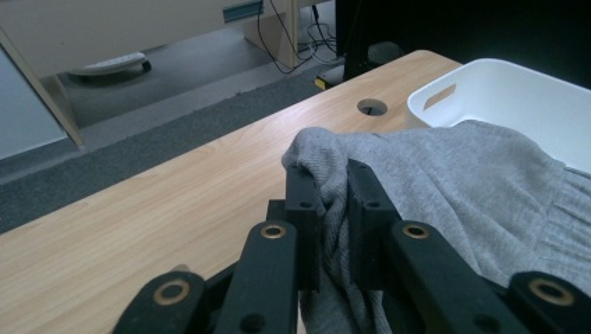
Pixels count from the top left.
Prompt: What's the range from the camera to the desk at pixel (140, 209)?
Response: 35.6 cm

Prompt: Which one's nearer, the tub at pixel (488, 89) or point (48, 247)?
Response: point (48, 247)

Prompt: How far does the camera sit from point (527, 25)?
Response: 98.2 cm

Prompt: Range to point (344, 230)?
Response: 9.4 cm

